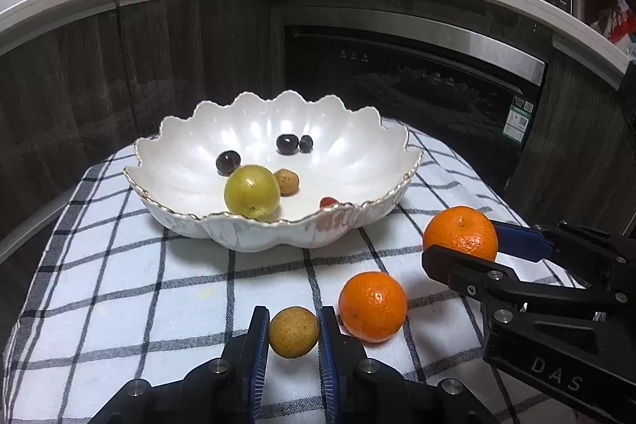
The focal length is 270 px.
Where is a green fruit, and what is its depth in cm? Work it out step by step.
Pixel: (252, 191)
Opposite edges: (226, 183), (279, 200)
Apparent size = sqrt((279 - 226)^2 + (200 - 183)^2) = 56 px
Real size ≈ 4.6 cm
Distance from the camera = focal length * real size / apparent size = 270 * 4.6 / 56 = 22.2 cm
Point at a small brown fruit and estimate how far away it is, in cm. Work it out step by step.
Pixel: (287, 179)
Opposite edges: (284, 168), (292, 194)
Apparent size = sqrt((292 - 284)^2 + (194 - 168)^2) = 27 px
Real size ≈ 2.7 cm
Distance from the camera = focal length * real size / apparent size = 270 * 2.7 / 27 = 27.0 cm
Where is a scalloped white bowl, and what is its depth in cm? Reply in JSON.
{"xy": [362, 163], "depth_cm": 30.5}
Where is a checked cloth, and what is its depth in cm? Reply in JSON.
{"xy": [126, 298], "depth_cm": 18.7}
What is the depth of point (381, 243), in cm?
23.7
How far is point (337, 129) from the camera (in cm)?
33.5
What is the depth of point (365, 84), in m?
0.52
